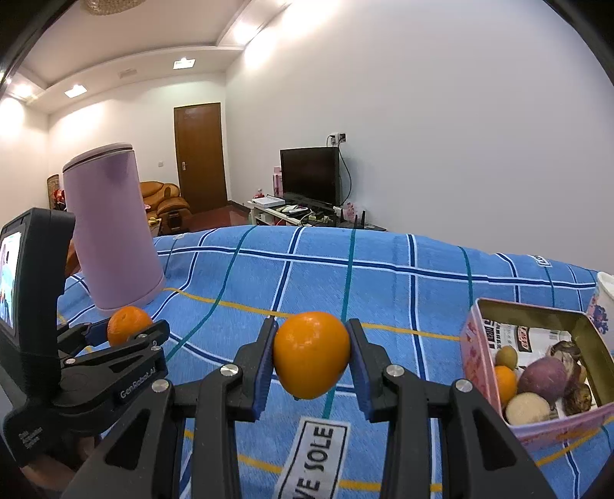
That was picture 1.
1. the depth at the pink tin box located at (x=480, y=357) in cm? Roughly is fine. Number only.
15
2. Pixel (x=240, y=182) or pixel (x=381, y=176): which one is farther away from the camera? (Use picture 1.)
pixel (x=240, y=182)
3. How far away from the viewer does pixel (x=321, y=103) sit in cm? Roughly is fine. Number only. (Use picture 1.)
164
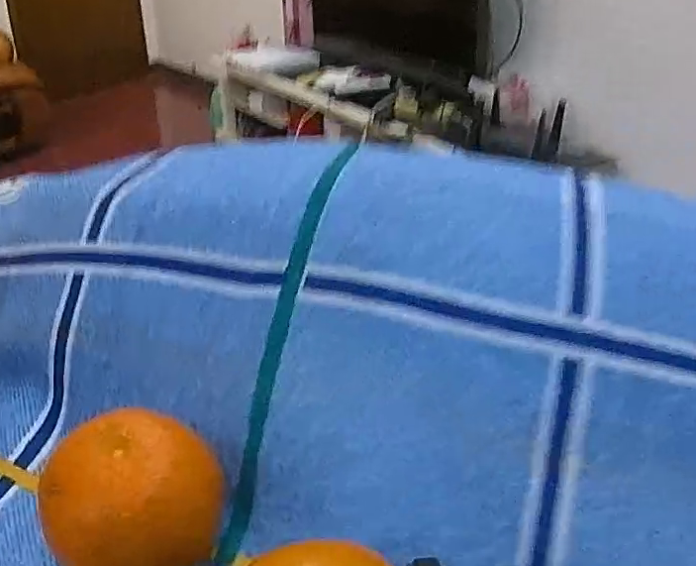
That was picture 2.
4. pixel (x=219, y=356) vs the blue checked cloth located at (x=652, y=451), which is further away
pixel (x=219, y=356)
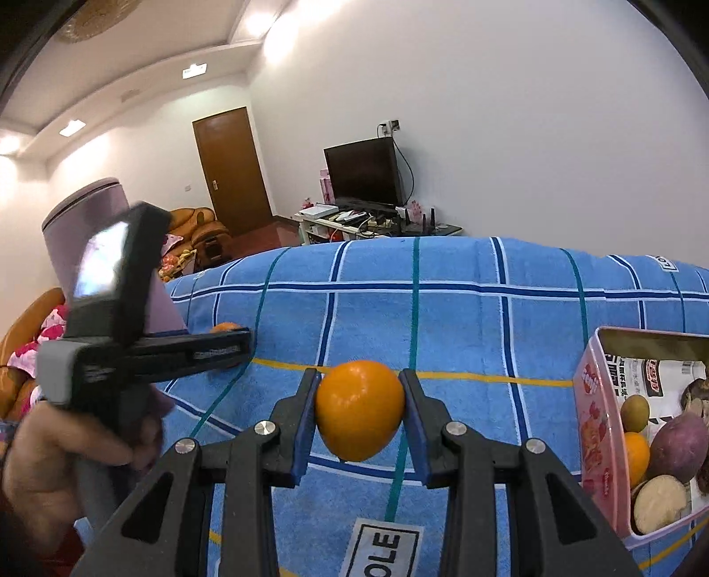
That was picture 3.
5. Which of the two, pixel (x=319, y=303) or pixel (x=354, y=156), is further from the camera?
pixel (x=354, y=156)
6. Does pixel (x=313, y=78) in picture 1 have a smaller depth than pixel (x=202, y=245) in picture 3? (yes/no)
Yes.
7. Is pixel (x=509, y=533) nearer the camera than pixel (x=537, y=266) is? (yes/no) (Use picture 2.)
Yes.
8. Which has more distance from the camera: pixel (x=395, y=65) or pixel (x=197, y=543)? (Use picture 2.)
pixel (x=395, y=65)
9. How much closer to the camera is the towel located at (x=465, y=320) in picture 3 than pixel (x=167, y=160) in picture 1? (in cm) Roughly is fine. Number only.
311
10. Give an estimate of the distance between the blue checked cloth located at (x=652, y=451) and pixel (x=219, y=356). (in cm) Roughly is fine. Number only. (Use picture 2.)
12
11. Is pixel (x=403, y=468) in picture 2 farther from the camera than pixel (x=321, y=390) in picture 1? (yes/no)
Yes.
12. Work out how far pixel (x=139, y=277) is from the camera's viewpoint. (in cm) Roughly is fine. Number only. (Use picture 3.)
11
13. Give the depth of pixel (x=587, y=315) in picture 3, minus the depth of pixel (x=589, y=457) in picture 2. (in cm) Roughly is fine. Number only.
3
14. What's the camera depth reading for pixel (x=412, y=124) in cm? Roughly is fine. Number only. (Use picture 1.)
111
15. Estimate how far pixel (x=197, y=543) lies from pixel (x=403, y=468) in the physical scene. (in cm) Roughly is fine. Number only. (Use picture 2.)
5
